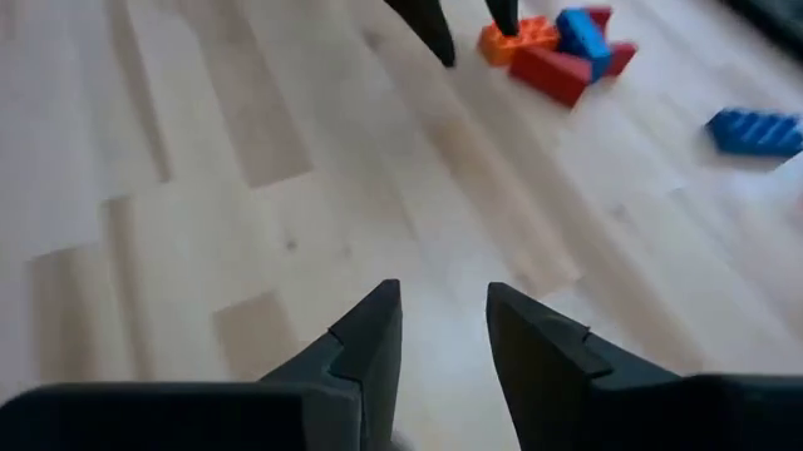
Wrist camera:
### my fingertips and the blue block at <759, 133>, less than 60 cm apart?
Yes

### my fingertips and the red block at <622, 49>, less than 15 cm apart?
No

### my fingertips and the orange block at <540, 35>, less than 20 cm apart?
No

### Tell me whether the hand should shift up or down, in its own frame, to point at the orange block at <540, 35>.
Up

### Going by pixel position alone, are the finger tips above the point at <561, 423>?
Yes

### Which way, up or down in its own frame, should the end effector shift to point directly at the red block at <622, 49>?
Up

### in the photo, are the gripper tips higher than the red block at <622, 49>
No

